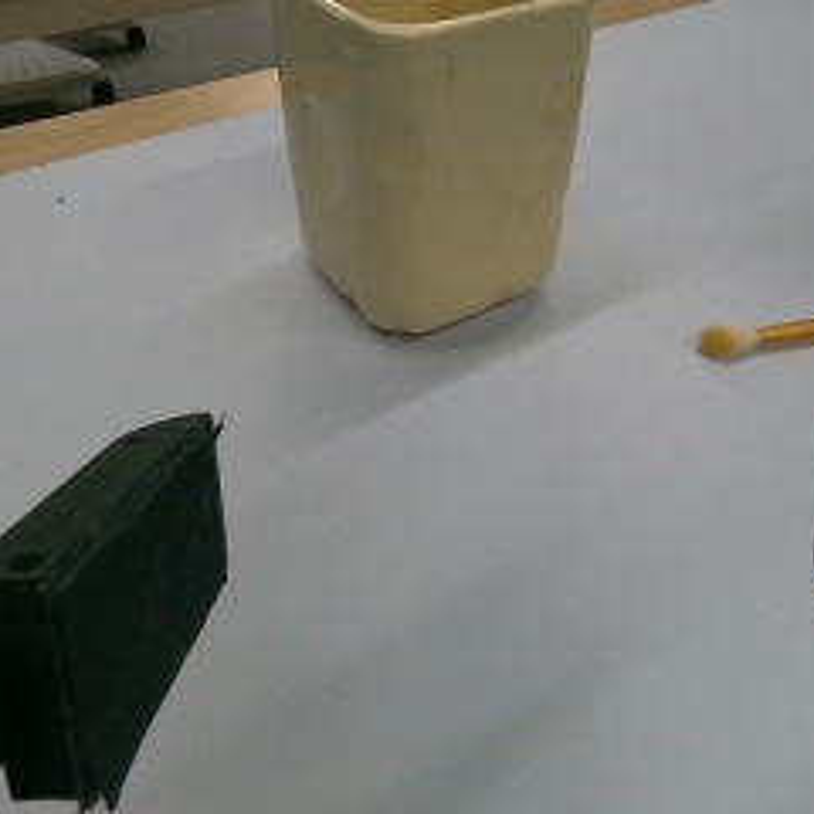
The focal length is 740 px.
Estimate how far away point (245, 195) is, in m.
0.336
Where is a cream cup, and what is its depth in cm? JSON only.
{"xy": [435, 150], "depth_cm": 21.2}
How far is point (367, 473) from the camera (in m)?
0.227
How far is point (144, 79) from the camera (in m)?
1.783
